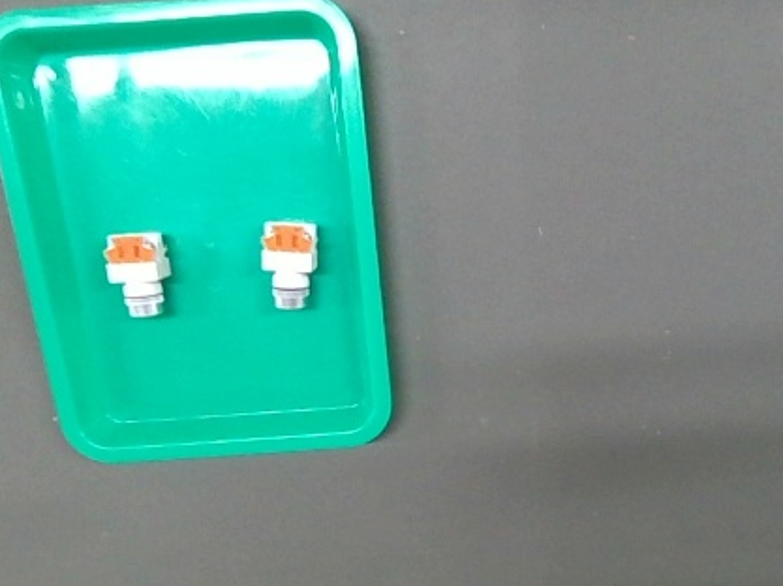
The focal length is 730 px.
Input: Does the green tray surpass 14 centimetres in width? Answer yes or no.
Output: Yes
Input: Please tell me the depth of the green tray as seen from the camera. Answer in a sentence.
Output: The green tray lies at roughly 53.5 centimetres from the camera.
